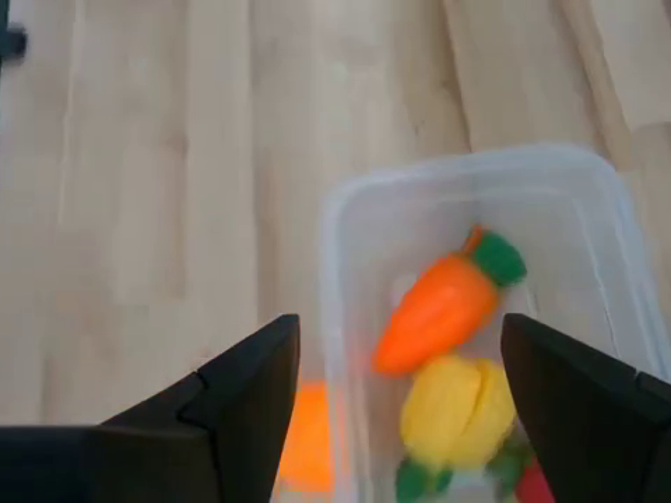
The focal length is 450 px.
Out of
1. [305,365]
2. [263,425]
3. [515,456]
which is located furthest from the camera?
[305,365]

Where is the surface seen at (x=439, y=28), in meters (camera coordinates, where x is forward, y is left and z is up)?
(0.303, -0.071, 0.152)

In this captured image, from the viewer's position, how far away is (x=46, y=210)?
321 mm

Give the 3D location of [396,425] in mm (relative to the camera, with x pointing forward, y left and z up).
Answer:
(238, -33, -93)

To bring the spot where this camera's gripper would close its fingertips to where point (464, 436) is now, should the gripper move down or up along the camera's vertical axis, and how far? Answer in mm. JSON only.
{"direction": "down", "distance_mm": 62}

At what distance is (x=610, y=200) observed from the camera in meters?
0.174

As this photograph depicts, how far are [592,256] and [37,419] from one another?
1.109 feet

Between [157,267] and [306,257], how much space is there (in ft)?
0.318

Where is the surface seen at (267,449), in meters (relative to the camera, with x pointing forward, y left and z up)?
(0.082, 0.012, -0.036)

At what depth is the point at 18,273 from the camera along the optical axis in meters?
0.310

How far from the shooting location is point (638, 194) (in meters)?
0.248

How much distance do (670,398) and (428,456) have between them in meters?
0.158

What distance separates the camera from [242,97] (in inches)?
12.47

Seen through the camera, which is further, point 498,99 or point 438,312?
point 498,99

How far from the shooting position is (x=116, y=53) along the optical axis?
34.8 cm

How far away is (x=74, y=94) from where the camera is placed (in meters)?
0.345

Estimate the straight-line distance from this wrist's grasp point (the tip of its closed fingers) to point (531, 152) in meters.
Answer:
0.117

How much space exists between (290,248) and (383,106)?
11.1 centimetres

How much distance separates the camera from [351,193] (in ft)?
0.627

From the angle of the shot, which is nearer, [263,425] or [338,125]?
[263,425]

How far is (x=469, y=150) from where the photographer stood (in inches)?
10.81

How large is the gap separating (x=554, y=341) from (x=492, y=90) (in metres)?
0.239

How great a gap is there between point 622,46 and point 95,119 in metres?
0.362

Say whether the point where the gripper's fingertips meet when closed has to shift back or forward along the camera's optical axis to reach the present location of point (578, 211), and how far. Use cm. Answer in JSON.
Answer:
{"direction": "forward", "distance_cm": 9.8}

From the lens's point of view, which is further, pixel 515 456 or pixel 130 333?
pixel 130 333

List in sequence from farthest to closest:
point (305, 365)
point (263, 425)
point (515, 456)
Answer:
point (305, 365)
point (515, 456)
point (263, 425)

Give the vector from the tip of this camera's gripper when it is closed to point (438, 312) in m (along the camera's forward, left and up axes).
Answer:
(0.104, -0.031, -0.010)
